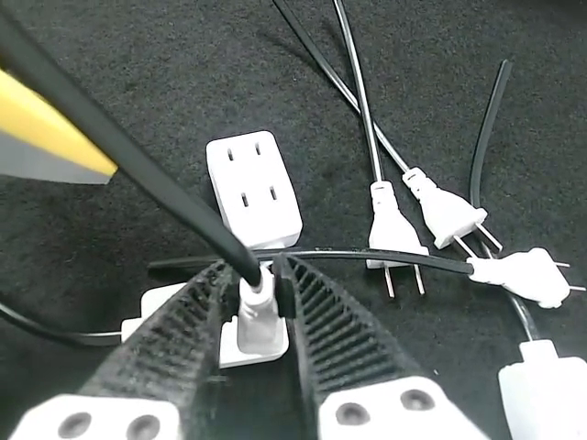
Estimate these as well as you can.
| camera range to the free white outlet @ x=254, y=187 (centimetres) | 16.7 |
| range to the white two-prong plug @ x=260, y=307 (centimetres) | 11.9 |
| pixel x=524, y=248 vs pixel x=22, y=381 depth delta (centimetres) | 4.6 |
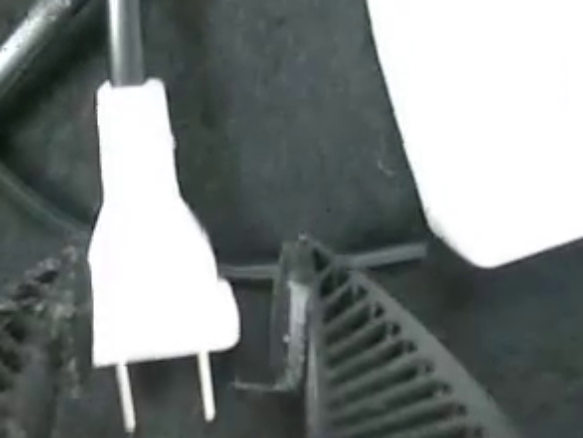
| camera range to the white two-prong plug @ x=160, y=265 (centimetres) | 12.0 |
| range to pixel x=532, y=78 (centimetres) | 12.7 |
